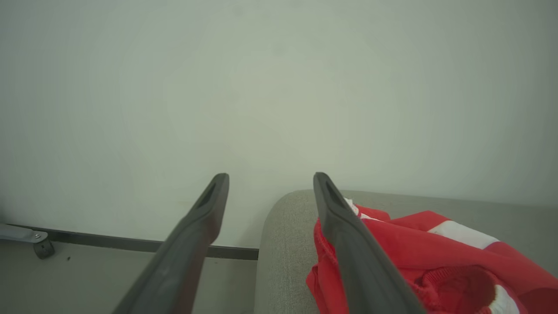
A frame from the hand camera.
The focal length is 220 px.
point (209, 168) range from camera:
542 millimeters
Distance (point (307, 260), point (209, 168)):
346 millimeters
deeper object, point (258, 63) vs point (497, 164):
point (497, 164)
